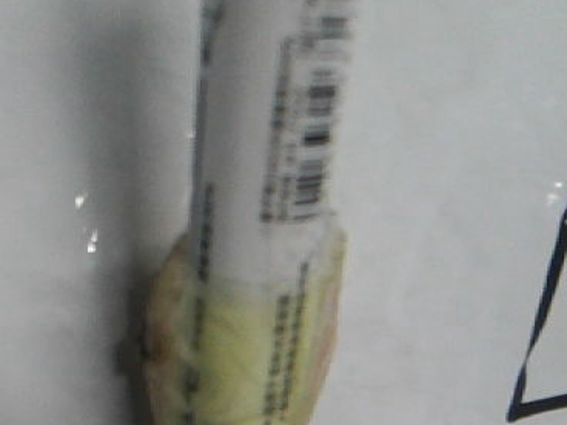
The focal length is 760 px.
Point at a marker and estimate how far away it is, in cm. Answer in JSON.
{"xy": [244, 301], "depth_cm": 8.6}
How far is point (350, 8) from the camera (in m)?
0.107
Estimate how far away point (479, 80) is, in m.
0.119
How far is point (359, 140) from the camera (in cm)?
11.5
